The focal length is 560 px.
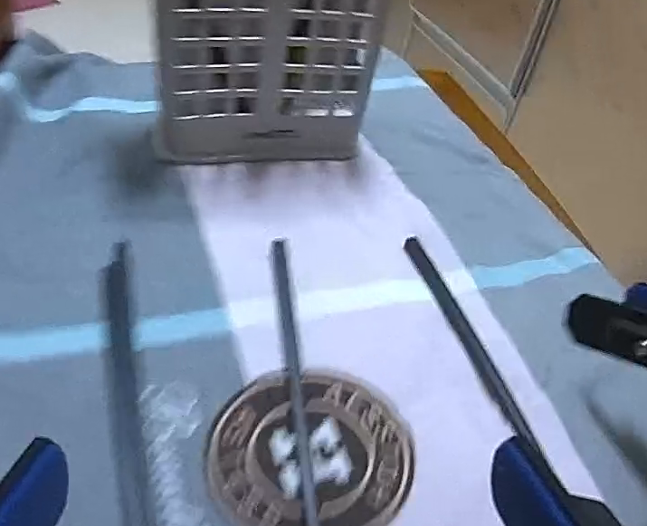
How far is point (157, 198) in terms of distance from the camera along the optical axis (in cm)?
30.7

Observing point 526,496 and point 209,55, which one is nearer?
point 526,496

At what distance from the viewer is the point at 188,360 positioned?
23.4 centimetres

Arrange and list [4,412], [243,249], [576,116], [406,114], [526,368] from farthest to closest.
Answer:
[576,116]
[406,114]
[243,249]
[526,368]
[4,412]

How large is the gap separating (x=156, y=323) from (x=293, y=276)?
0.240ft

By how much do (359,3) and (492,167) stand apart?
0.493 ft

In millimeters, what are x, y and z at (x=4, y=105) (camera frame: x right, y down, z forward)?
(-214, -110, 323)

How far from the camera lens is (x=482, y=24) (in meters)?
0.93

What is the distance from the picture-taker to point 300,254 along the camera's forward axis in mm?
292

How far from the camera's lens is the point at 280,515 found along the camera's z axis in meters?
0.19

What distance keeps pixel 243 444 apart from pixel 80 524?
7.1cm

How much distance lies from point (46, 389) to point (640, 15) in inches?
30.63

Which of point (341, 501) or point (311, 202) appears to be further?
point (311, 202)

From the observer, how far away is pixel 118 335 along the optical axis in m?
0.24

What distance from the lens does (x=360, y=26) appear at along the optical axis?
305mm

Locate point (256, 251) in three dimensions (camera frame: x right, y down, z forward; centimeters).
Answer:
(-3.5, -0.6, 28.9)

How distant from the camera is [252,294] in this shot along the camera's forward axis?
0.27 m

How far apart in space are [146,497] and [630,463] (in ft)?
0.70

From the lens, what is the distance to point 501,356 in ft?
0.85

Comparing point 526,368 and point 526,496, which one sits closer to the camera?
point 526,496

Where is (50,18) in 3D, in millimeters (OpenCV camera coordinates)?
(-862, -805, 1517)

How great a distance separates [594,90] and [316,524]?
748 mm

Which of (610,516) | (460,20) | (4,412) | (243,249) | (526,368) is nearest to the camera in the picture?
(610,516)
